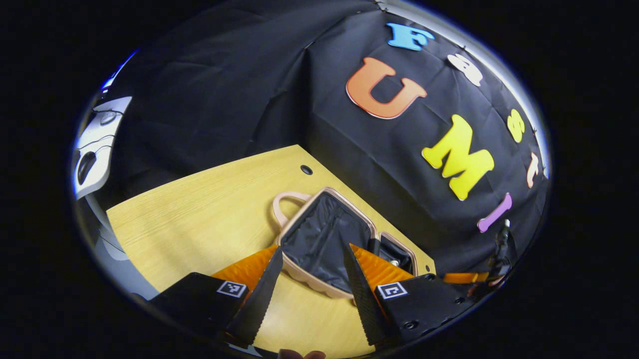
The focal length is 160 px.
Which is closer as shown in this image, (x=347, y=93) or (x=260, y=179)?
(x=260, y=179)

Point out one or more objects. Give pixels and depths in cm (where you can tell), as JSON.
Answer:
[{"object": "suitcase", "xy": [324, 239], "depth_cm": 28.9}, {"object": "mouse", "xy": [87, 164]}]

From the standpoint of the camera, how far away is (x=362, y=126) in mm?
548

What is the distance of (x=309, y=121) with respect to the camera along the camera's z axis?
61.0cm

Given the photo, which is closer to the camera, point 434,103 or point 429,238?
point 434,103

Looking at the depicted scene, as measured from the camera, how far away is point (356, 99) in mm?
513

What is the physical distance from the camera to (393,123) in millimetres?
503

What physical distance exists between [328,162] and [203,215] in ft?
1.749

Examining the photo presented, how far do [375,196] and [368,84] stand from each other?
527 mm

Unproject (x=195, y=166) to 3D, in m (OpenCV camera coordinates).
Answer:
(-0.495, -0.067, 0.490)

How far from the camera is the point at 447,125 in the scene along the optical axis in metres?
0.416

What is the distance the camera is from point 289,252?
0.223 m

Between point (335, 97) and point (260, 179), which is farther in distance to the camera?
point (335, 97)

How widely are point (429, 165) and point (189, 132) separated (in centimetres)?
89.0

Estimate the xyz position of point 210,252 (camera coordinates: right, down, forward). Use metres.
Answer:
(-0.166, 0.124, 0.178)

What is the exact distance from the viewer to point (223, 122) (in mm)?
452

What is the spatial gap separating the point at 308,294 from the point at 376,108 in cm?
65.0

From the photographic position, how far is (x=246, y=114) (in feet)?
1.615
